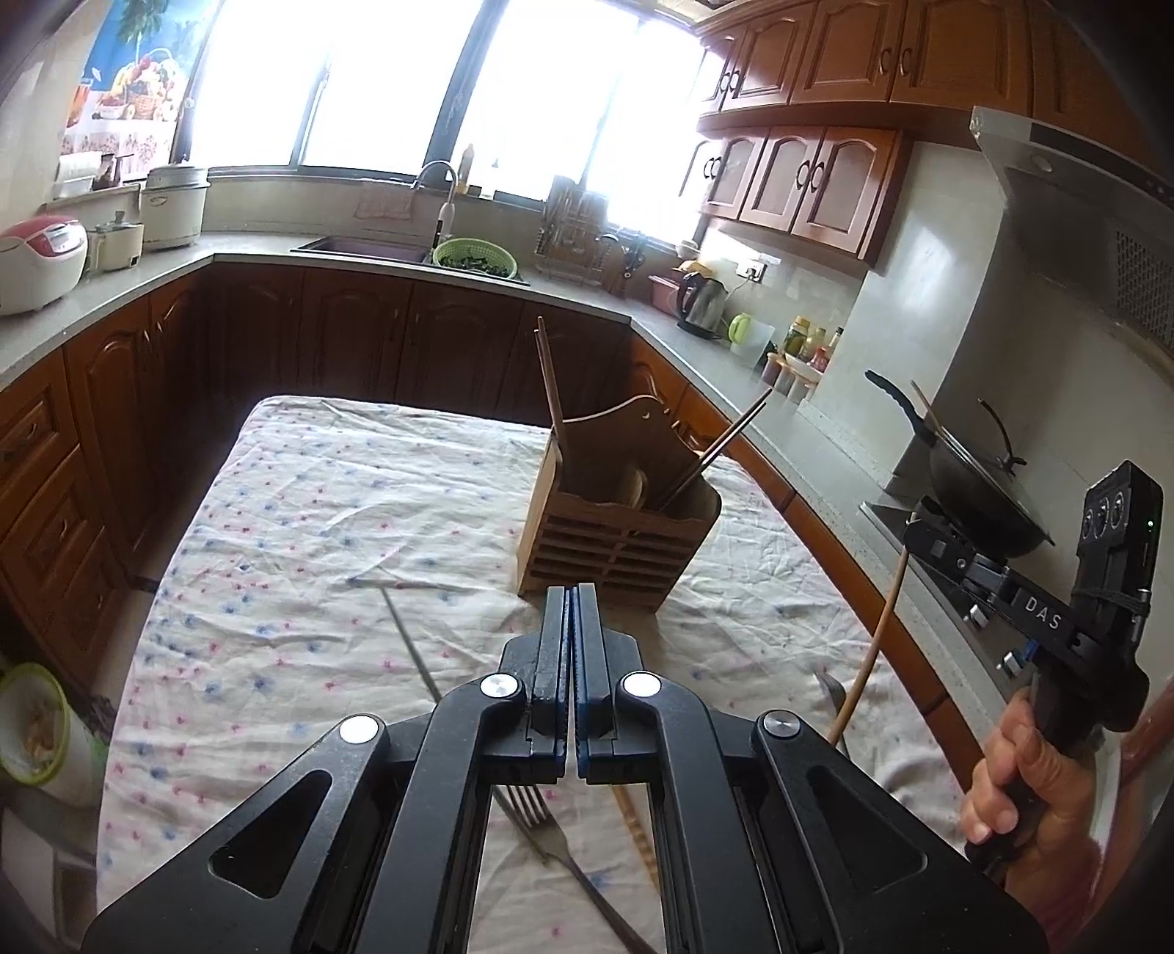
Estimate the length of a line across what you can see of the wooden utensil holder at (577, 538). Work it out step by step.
True size ≈ 18.8 cm
Edges: (610, 603), (634, 398)
Apparent size = √((634 - 610)² + (603 - 398)²) = 206 px
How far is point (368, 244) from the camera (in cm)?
148.3
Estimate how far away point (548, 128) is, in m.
1.58
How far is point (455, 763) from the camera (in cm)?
6.2
